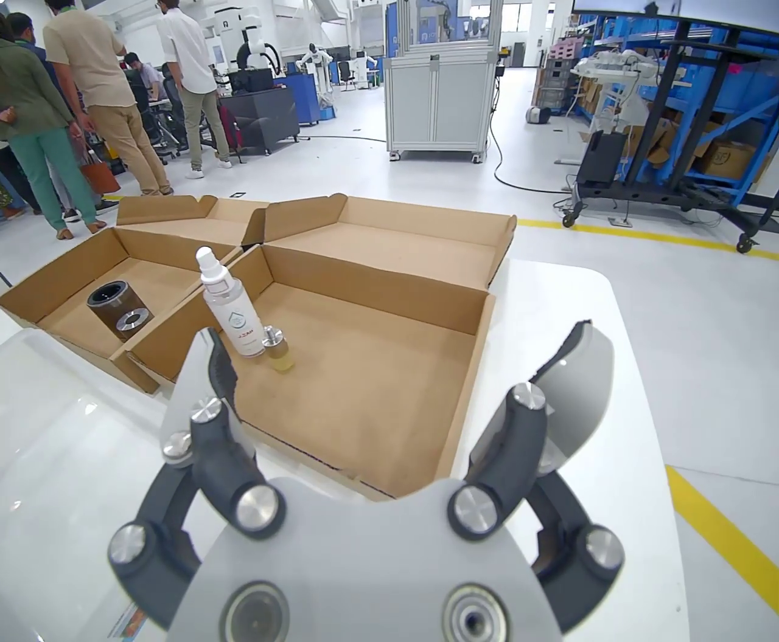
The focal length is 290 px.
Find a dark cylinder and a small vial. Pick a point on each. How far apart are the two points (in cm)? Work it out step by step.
Dark cylinder: pixel (113, 308), depth ≈ 34.8 cm
Small vial: pixel (276, 349), depth ≈ 31.2 cm
Difference in the image plane ≈ 21.8 cm
Depth difference = 34.8 - 31.2 = 3.6 cm
Straight-line distance = sqrt(difference in the image plane^2 + depth difference^2) = sqrt(21.8^2 + 3.6^2) = 22.1 cm
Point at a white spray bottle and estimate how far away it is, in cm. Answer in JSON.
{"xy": [227, 303], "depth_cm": 29.6}
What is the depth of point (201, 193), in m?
2.726
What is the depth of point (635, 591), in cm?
17.1
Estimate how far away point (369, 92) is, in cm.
571.2
